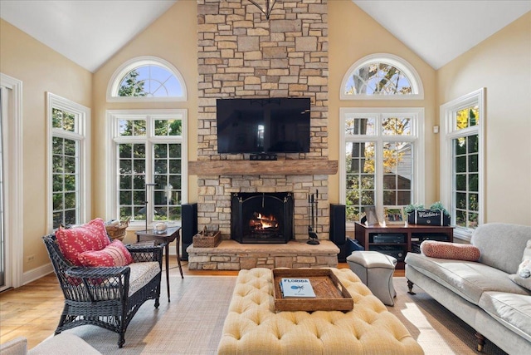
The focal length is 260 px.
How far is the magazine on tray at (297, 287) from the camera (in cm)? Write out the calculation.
Edges: (280, 287), (313, 288)
Physical size ≈ 25.8 cm
Apparent size = √((313 − 280)² + (288 − 287)²) = 33 px
Distance = focal length × physical size / apparent size = 260 × 25.8 / 33 = 203.3 cm
